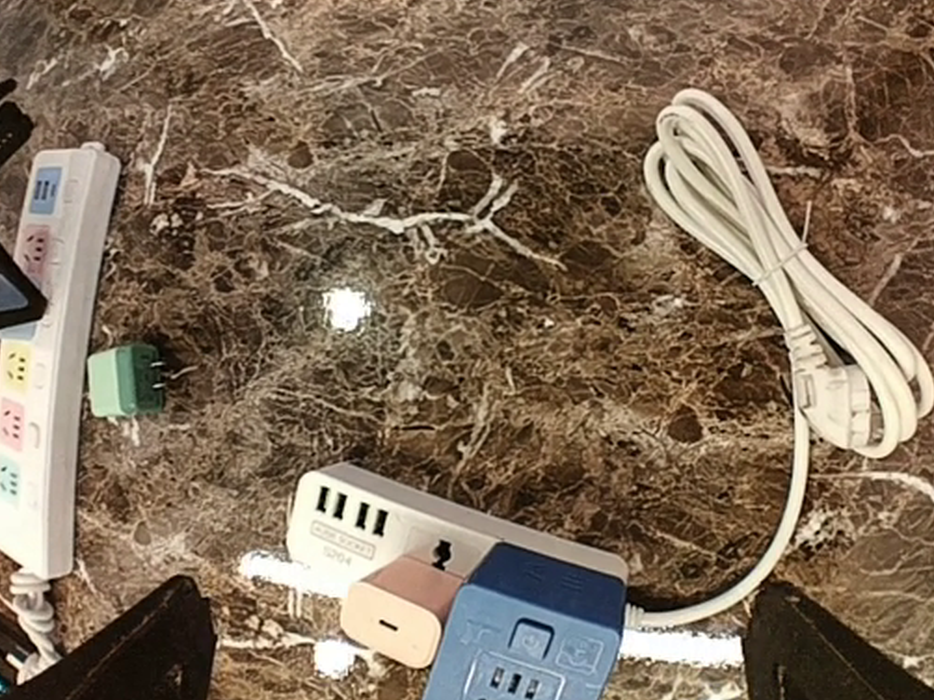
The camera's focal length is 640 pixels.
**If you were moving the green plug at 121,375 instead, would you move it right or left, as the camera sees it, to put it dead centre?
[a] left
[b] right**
[b]

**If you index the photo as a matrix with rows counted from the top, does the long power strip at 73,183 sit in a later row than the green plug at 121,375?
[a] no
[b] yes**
[a]

